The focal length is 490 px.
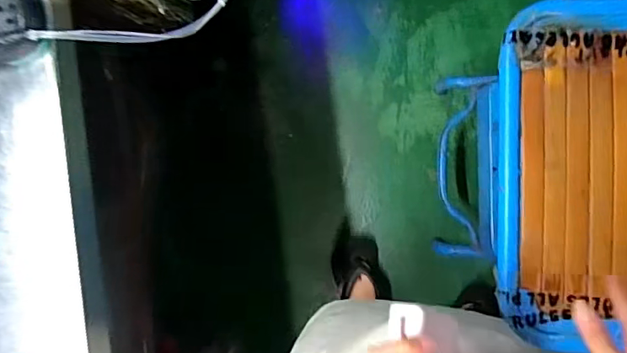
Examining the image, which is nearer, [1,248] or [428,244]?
[1,248]

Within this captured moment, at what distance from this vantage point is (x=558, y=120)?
50.9 cm

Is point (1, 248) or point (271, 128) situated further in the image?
point (271, 128)

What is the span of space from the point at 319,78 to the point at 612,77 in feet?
2.491

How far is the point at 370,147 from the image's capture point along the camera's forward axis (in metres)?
1.174

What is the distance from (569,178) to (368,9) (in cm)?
78.1

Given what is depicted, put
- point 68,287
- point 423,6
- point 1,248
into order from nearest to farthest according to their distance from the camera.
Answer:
point 1,248, point 68,287, point 423,6

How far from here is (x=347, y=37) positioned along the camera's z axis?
3.833 ft

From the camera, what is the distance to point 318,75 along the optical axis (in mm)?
1183

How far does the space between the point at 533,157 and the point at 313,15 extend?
78.6 cm

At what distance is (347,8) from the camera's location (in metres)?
1.164

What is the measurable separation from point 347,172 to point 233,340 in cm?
48.6

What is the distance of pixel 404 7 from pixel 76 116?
2.749 ft

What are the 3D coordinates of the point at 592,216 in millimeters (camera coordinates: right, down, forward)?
(296, 42, 507)

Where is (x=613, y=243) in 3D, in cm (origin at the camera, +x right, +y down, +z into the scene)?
(31.8, 7.0, 50.6)

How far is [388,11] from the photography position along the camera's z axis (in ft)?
3.786

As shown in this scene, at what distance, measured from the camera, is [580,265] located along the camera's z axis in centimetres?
51.0

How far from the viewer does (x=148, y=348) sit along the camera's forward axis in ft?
2.888

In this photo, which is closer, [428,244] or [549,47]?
[549,47]

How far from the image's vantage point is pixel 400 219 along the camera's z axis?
115.5 cm

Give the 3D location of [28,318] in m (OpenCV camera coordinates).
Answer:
(-0.319, 0.158, 0.579)

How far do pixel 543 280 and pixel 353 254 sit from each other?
0.662 m

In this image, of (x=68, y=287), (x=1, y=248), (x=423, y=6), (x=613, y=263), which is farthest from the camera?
(x=423, y=6)
